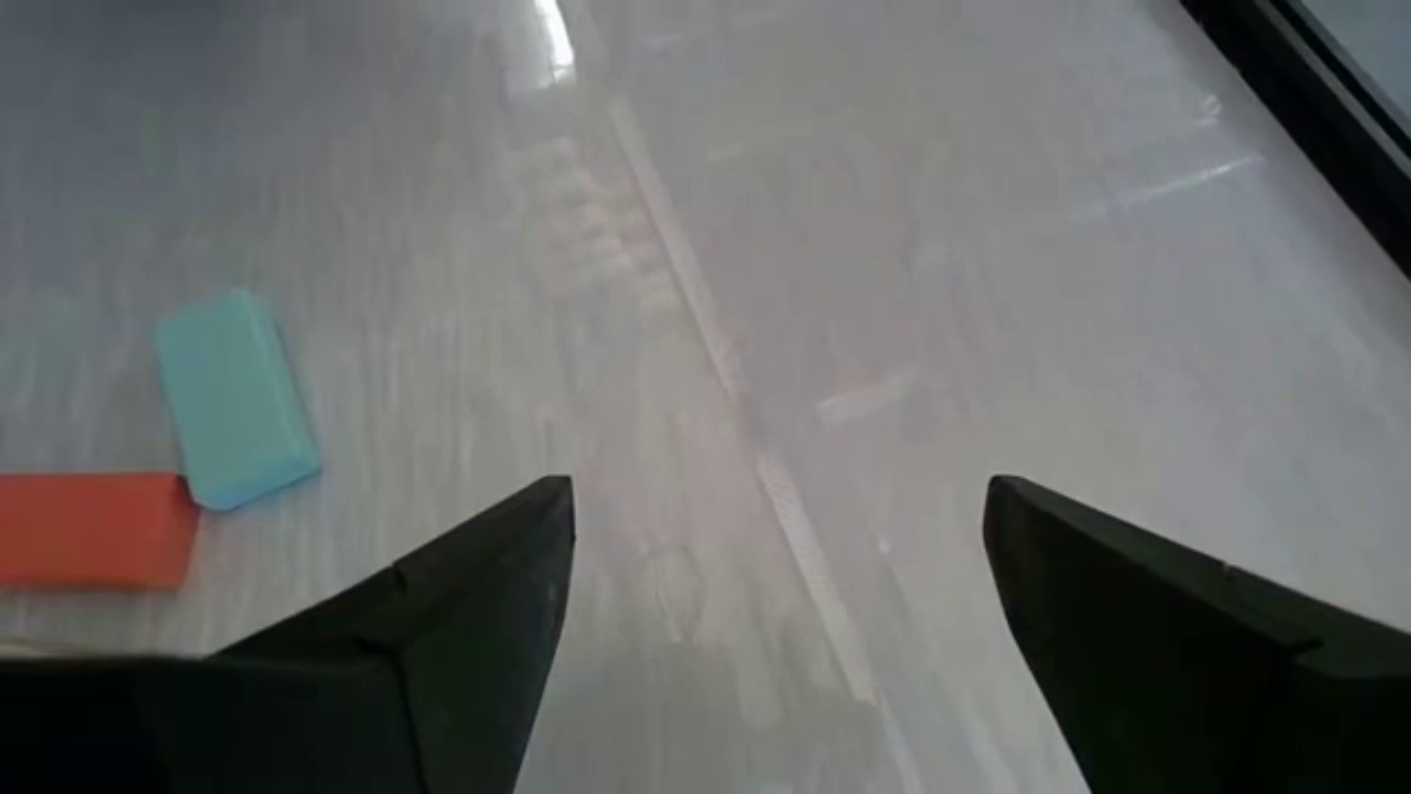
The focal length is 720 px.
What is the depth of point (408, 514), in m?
0.211
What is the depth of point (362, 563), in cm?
20.5
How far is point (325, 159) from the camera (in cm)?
25.6
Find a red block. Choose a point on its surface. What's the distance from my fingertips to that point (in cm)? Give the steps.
Where the fingertips would meet: at (773, 516), depth ≈ 10.9 cm
Red block: at (95, 528), depth ≈ 19.0 cm
Ahead = object depth − fingertip depth = 19.0 − 10.9 = 8.1 cm
Right of the fingertips ≈ -17.4 cm
Down from the fingertips ≈ 1.8 cm
Distance = √(ahead² + right² + down²) = √(8.1² + (-17.4)² + 1.8²) = 19.3 cm
